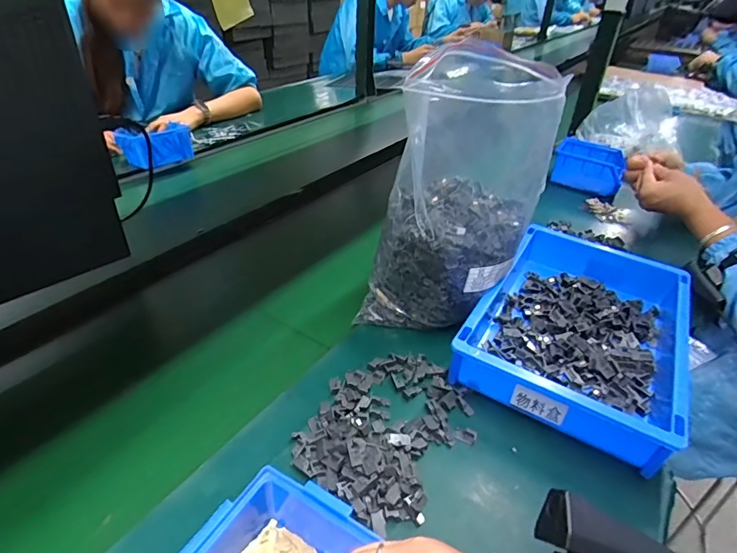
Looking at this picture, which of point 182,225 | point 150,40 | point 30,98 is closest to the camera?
point 30,98

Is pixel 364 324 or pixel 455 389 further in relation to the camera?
pixel 364 324

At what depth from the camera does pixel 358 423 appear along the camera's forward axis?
0.43m

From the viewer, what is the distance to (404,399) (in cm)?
47.6

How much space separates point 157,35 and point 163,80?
0.386 feet

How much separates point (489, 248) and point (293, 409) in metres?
0.26

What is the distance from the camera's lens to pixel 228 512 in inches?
12.09

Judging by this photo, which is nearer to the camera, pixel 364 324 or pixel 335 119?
pixel 364 324

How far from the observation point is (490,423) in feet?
1.49

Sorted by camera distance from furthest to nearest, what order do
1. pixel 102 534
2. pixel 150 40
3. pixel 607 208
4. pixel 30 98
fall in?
1. pixel 150 40
2. pixel 607 208
3. pixel 30 98
4. pixel 102 534

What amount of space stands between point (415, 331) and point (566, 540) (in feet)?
1.12

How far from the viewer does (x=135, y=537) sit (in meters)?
0.35

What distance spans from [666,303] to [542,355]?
23.5 centimetres

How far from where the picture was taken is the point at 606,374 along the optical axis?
0.49 metres

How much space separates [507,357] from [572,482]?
0.14 m

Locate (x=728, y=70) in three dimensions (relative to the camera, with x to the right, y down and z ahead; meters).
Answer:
(1.502, -0.857, 1.881)

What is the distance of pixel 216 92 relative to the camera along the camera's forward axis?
1344 millimetres

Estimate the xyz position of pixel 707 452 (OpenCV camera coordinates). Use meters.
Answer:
(0.558, 0.289, 0.743)

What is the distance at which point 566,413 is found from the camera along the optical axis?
423 millimetres

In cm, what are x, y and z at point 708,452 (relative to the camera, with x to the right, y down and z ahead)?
(56.0, 29.1, 74.4)

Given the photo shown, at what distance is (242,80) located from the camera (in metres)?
1.35

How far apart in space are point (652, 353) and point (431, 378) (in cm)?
26.5

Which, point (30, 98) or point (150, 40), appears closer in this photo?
point (30, 98)
